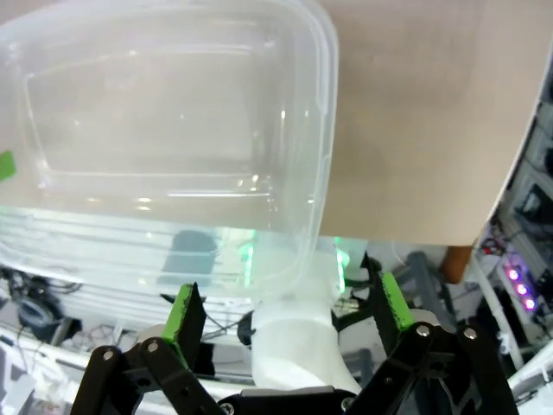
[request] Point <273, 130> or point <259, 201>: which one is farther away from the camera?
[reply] Point <259, 201> is further away.
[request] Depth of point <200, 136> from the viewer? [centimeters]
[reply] Maybe 26.0 cm.
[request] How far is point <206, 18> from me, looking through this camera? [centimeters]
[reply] Its depth is about 20.0 cm.
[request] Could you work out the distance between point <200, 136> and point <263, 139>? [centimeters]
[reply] The distance is about 5.4 cm.
